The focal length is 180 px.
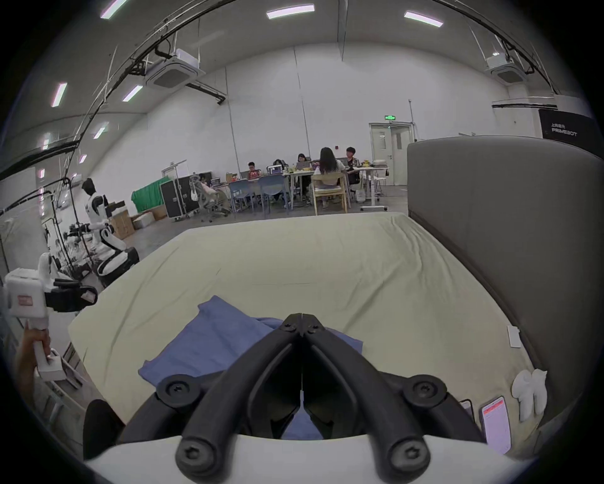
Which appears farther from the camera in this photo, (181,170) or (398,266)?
(181,170)

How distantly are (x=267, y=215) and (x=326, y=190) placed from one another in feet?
4.449

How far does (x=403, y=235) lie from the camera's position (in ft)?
2.817

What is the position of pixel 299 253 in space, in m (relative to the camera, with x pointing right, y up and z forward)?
(-0.014, -0.052, 0.843)

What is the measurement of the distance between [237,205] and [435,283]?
462.9cm

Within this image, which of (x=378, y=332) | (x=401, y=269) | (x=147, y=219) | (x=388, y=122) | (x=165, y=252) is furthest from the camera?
(x=147, y=219)

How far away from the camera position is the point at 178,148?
5.737 metres

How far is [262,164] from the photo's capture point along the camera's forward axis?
5.783 meters

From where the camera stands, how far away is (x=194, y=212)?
5.574 m

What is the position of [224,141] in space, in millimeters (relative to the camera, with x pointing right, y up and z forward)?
(-2864, 3686, 5544)

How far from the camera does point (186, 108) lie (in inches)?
194.56

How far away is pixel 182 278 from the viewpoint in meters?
0.737

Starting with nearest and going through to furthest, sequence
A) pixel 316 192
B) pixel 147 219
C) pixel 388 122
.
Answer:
pixel 316 192 → pixel 388 122 → pixel 147 219

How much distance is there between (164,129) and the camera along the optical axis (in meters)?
5.341

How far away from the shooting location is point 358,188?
13.423 feet

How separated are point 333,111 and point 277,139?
2087 millimetres

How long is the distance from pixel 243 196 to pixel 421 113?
6.411 m

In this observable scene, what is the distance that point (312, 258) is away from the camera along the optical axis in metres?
0.783

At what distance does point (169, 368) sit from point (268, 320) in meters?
0.321

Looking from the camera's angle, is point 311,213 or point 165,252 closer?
point 165,252

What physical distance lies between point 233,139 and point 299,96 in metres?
2.745

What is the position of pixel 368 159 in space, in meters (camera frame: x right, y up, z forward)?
(2.214, 2.718, 5.273)

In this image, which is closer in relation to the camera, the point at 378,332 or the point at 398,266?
the point at 378,332
